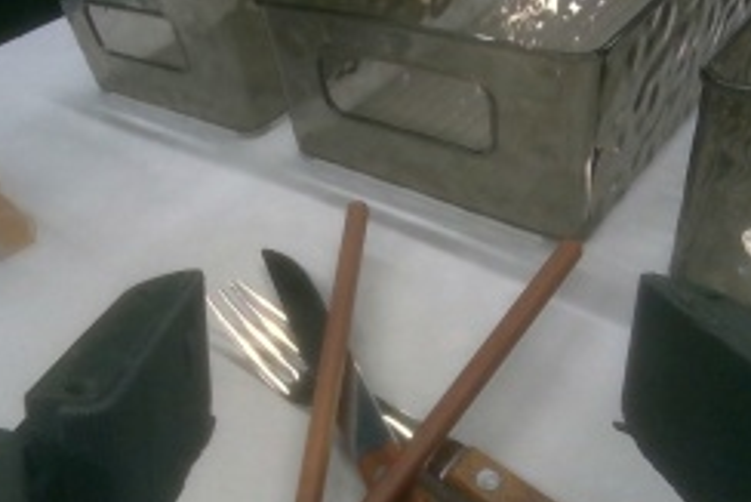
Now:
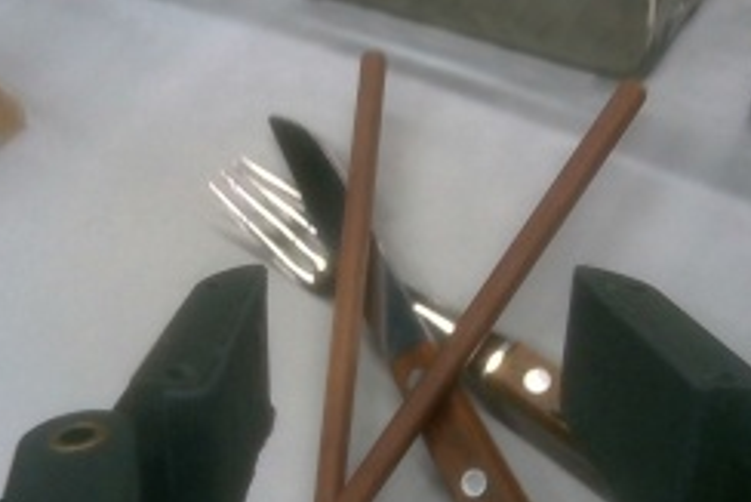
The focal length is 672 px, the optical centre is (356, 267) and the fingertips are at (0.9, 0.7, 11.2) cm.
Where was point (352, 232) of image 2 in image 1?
[331, 347]
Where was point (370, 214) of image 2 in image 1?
[348, 334]
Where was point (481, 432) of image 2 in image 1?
out of view
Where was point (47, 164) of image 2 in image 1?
[50, 276]
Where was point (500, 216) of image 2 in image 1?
[459, 345]
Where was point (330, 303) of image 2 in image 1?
[307, 409]
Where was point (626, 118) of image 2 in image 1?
[566, 268]
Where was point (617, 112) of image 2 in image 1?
[558, 262]
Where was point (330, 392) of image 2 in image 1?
[303, 485]
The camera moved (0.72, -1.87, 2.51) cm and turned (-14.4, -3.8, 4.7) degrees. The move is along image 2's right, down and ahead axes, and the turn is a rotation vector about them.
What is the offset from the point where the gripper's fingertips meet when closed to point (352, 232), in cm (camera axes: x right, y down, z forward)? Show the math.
Same point in image 1: (331, 347)
Lens distortion: small
Without the rotation = (331, 347) rotated by (14.4, 3.8, -4.7) degrees = (375, 177)
Parallax in y = 177 - 232 = -55 px
Pixels from centre = 177 - 267 = -90 px
Depth = (focal length * move down - pixels from centre * move ahead) / parallax = (672 * (-1.87) - (-90) * 2.51) / (-55) = (-1256.64 - (-225.9)) / (-55) = -1030.74 / (-55) = 18.7 cm
Right of the camera = (x - centre x) * depth / focal length = (352 - 356) * 18.7 / 672 = -0.1 cm
Down from the camera = (y - centre y) * depth / focal length = (232 - 267) * 18.7 / 672 = -1.0 cm
From the fingertips = (right, down, depth) - fingertips = (-0.1, -1.0, 18.7) - (0.9, 0.7, 11.2) = (-1.0, -1.7, 7.5) cm
Between the fingers? no
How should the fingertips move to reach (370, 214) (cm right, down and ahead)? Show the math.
Same point in image 1: (348, 334)
Lens distortion: small
Without the rotation = (348, 334) rotated by (14.4, 3.8, -4.7) degrees = (391, 163)
Parallax in y = 163 - 214 = -51 px
Pixels from centre = 163 - 267 = -104 px
Depth = (focal length * move down - pixels from centre * move ahead) / parallax = (672 * (-1.87) - (-104) * 2.51) / (-51) = (-1256.64 - (-261.04)) / (-51) = -995.6 / (-51) = 19.5 cm
Right of the camera = (x - centre x) * depth / focal length = (370 - 356) * 19.5 / 672 = 0.4 cm
Down from the camera = (y - centre y) * depth / focal length = (214 - 267) * 19.5 / 672 = -1.5 cm
From the fingertips = (right, down, depth) - fingertips = (0.4, -1.5, 19.5) - (0.9, 0.7, 11.2) = (-0.5, -2.2, 8.3) cm
Between the fingers? no
